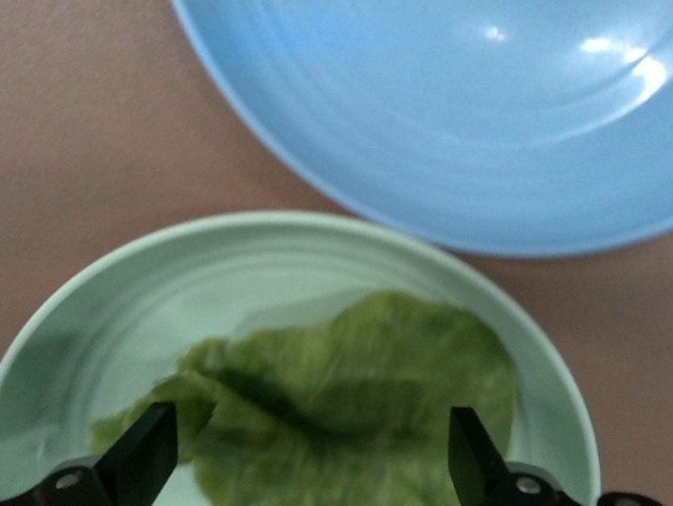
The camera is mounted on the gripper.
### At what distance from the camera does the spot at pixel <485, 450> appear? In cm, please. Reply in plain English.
The estimated depth of the spot at pixel <485, 450> from the camera is 12.0 cm.

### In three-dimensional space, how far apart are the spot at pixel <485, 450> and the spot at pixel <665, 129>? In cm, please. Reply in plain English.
A straight line from the spot at pixel <485, 450> to the spot at pixel <665, 129> would be 10.1 cm long.

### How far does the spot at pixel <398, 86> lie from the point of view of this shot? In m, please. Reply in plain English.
From the viewpoint of this photo, the spot at pixel <398, 86> is 0.129 m away.

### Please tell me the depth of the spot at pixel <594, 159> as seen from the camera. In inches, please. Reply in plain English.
The spot at pixel <594, 159> sits 5.1 in from the camera.

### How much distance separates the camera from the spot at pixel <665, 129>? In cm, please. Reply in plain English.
Relative to the camera, the spot at pixel <665, 129> sits at a depth of 12.7 cm.

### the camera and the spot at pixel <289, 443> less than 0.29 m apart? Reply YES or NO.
YES

